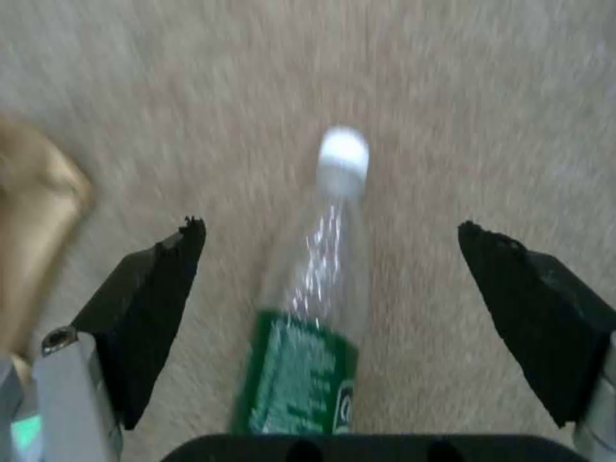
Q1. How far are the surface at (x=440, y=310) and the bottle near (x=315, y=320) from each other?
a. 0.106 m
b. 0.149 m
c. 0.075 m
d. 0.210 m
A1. a. 0.106 m

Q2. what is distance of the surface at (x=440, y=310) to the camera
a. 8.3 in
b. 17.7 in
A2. a. 8.3 in

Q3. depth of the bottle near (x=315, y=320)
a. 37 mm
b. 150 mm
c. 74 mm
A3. b. 150 mm

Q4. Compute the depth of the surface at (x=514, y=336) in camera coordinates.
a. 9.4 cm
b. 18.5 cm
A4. a. 9.4 cm

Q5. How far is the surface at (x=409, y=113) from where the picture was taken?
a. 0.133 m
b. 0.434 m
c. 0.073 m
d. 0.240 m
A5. d. 0.240 m

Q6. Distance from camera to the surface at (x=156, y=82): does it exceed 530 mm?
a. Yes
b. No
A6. b. No

